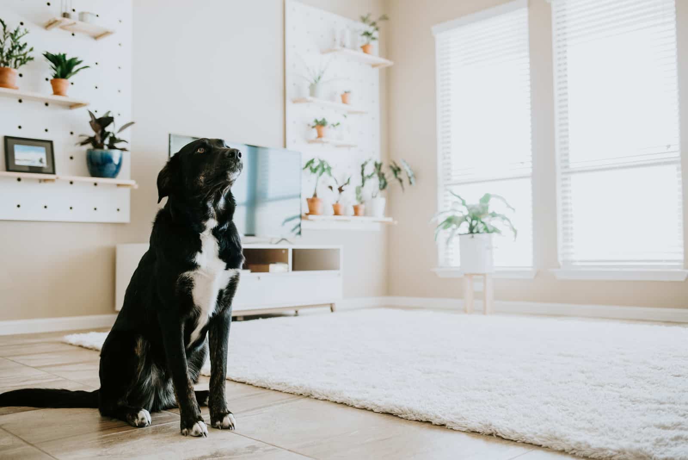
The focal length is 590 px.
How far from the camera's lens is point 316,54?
17.2ft

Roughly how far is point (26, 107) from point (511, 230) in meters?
3.60

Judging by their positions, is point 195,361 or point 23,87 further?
point 23,87

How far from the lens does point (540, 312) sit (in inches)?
183

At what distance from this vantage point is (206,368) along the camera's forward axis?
7.59 ft

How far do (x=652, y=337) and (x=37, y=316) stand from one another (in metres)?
3.48

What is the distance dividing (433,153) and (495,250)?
3.55ft

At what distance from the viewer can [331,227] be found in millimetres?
5262

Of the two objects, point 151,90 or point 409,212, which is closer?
point 151,90

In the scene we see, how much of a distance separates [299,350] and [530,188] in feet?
9.54

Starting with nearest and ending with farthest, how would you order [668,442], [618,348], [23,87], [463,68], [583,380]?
1. [668,442]
2. [583,380]
3. [618,348]
4. [23,87]
5. [463,68]

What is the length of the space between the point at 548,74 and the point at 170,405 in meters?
4.08

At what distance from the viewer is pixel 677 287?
405 centimetres

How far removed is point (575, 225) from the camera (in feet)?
14.9

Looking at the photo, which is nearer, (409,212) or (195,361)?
(195,361)

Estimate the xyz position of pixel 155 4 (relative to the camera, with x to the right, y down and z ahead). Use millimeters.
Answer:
(-1332, -1583, 4164)

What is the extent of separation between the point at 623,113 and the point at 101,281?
12.7ft

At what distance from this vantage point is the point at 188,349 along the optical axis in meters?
1.57

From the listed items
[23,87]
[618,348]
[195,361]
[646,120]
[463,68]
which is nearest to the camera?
[195,361]

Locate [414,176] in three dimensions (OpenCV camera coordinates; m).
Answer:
(0.67, -0.51, 5.61)

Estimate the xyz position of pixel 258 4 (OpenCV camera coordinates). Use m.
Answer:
(-0.70, -1.84, 4.83)

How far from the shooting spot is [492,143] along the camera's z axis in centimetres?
507

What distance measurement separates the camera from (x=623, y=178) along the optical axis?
14.2ft
